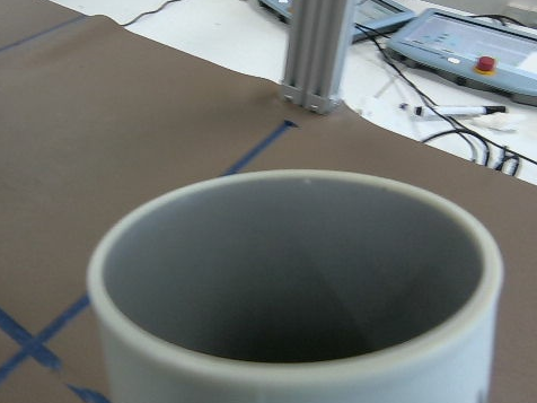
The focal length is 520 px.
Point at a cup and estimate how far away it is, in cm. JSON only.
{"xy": [279, 289], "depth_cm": 15.0}
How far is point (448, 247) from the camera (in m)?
0.125
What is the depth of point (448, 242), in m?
0.125
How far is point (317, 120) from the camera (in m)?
0.588
